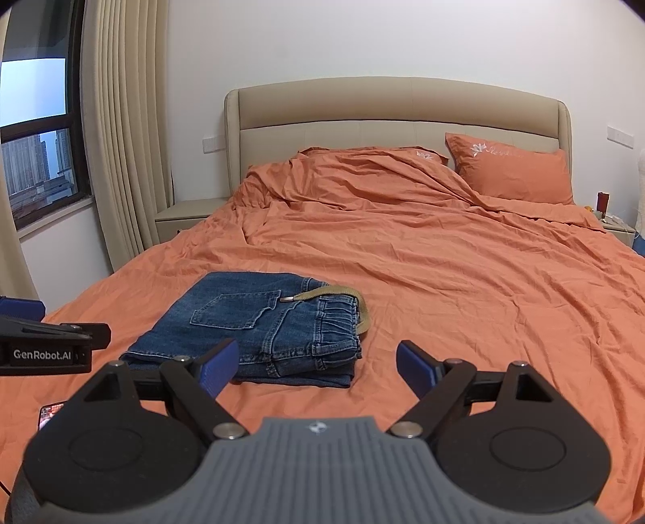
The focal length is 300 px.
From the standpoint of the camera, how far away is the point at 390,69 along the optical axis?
49.68 inches

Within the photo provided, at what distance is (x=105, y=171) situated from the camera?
3.399 feet

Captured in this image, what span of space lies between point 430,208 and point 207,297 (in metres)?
0.799

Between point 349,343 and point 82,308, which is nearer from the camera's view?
point 349,343

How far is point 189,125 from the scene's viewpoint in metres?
1.545

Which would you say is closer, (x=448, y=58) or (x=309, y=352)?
(x=309, y=352)

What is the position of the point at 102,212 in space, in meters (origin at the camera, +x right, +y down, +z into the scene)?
(-1.073, -0.290, 1.137)

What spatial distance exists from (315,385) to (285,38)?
1.696m

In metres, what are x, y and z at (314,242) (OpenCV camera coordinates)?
(-0.027, -0.076, 0.761)

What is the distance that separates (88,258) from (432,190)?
5.190ft

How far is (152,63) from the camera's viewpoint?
1154 mm

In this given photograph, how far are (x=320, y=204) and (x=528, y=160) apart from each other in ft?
3.296

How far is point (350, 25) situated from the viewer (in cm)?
118.5

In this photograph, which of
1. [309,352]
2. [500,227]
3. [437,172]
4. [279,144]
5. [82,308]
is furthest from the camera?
[279,144]

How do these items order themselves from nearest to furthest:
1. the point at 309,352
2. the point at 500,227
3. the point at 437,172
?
the point at 309,352 → the point at 500,227 → the point at 437,172

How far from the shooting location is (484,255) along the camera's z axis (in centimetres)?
67.5

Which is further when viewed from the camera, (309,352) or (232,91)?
(232,91)

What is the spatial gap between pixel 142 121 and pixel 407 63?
1423 mm

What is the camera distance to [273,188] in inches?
45.41

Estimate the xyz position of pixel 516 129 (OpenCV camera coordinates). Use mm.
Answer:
(1001, -744, 1202)

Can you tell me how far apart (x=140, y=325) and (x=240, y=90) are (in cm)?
146.3

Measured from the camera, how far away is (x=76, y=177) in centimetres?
108.3

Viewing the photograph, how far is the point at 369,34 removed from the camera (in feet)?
3.922
